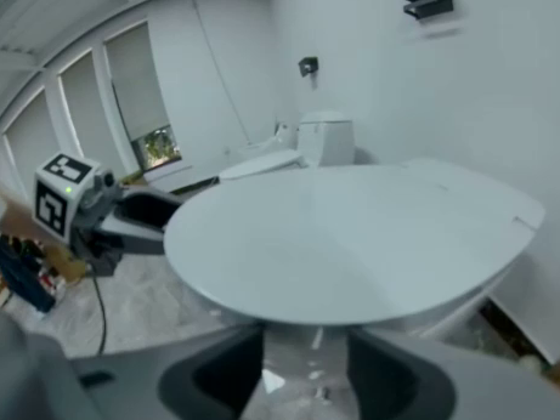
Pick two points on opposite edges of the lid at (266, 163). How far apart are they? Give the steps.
Physical size ~ 42.7 cm
Edge pixels: (220, 178), (299, 153)
Size in the image = sqrt((299 - 220)**2 + (178 - 153)**2) = 83 px
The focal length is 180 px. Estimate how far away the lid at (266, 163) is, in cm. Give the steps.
Depth = focal length * physical size / size in the image = 180 * 42.7 / 83 = 92.6 cm
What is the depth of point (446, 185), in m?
0.35
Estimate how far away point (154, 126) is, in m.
1.77
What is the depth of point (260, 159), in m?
0.99
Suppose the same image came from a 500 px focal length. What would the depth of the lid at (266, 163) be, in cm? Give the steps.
Depth = focal length * physical size / size in the image = 500 * 42.7 / 83 = 257.2 cm
